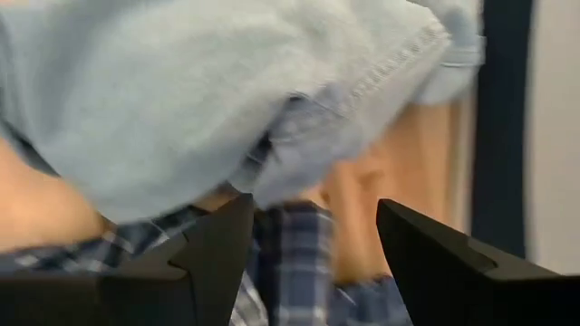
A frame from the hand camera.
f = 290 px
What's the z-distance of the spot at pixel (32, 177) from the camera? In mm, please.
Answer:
186
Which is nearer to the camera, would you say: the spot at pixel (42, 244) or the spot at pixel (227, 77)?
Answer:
spot at pixel (227, 77)
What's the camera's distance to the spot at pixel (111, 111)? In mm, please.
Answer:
137
